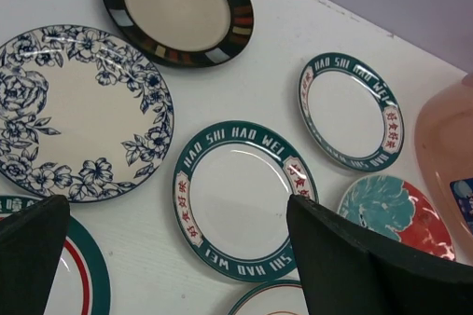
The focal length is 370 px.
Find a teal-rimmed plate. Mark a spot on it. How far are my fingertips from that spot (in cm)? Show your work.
Where the fingertips would meet: at (176, 202), depth: about 14.9 cm
Teal-rimmed plate: at (349, 106), depth: about 56.8 cm
Ahead = object depth - fingertip depth = 56.8 - 14.9 = 41.9 cm
Right of the fingertips: about 25.4 cm
Down from the fingertips: about -10.3 cm
Distance = sqrt(ahead^2 + right^2 + down^2) = sqrt(41.9^2 + 25.4^2 + (-10.3)^2) = 50.1 cm
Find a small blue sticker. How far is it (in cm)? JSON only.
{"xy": [469, 192], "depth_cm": 50.8}
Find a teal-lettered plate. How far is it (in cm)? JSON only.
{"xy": [237, 173], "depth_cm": 46.1}
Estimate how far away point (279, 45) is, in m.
0.567
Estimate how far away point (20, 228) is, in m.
0.108
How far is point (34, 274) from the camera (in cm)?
11.7
